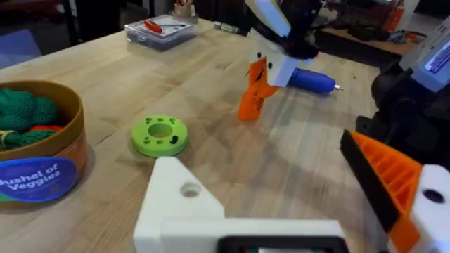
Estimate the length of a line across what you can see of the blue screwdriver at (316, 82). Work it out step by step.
Physical size ≈ 4.7 cm
Edge pixels: (314, 92), (319, 73)
Apparent size = √((319 - 314)² + (92 - 73)²) = 20 px
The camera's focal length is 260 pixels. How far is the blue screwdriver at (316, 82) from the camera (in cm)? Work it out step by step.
Depth = focal length · physical size / apparent size = 260 · 4.7 / 20 = 61.1 cm
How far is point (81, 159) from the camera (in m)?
0.311
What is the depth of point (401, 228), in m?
0.106
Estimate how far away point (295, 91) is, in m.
0.626
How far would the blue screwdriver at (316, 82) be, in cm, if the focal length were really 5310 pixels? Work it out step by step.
Depth = focal length · physical size / apparent size = 5310 · 4.7 / 20 = 1247.8 cm
